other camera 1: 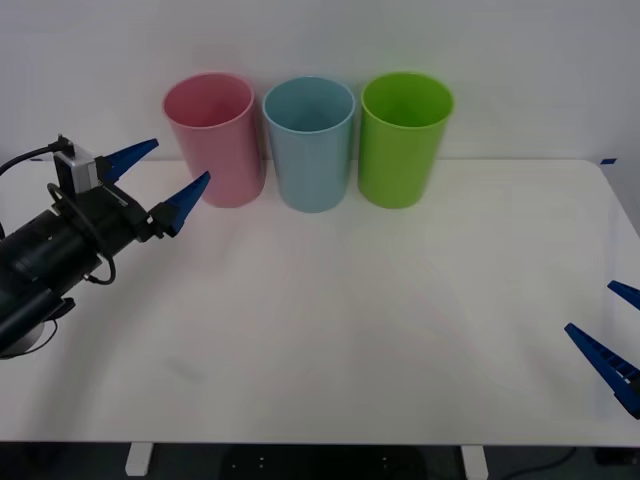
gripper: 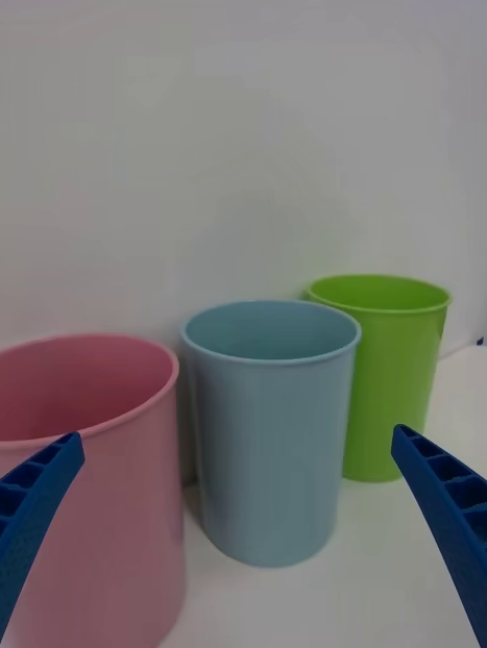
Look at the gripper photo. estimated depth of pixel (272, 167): 451 mm
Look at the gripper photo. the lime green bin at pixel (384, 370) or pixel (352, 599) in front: pixel (352, 599)
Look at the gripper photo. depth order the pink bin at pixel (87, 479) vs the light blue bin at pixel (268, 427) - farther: the light blue bin
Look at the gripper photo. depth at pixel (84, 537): 260 mm
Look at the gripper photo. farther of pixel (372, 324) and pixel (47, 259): pixel (372, 324)
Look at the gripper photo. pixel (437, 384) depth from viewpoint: 701 mm
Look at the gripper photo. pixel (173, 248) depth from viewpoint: 408 mm
